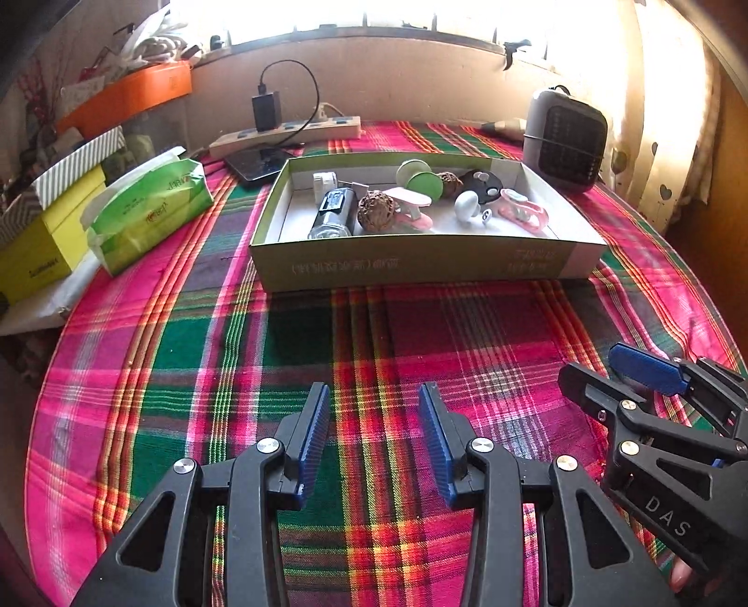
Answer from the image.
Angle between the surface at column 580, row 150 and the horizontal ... 82°
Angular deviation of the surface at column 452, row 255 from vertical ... 0°
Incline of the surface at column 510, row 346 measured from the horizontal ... 0°
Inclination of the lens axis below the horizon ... 48°
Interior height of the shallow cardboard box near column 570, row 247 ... 3 cm
